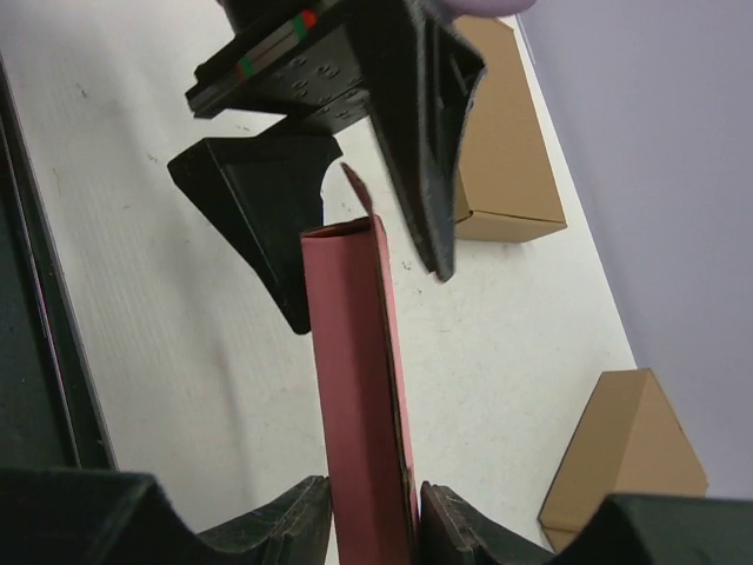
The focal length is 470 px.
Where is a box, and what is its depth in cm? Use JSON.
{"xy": [508, 199], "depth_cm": 44.8}
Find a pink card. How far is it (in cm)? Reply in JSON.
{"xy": [346, 256], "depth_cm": 12.2}
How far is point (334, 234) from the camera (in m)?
0.124
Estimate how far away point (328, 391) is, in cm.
12.5
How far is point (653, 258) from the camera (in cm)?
71.4
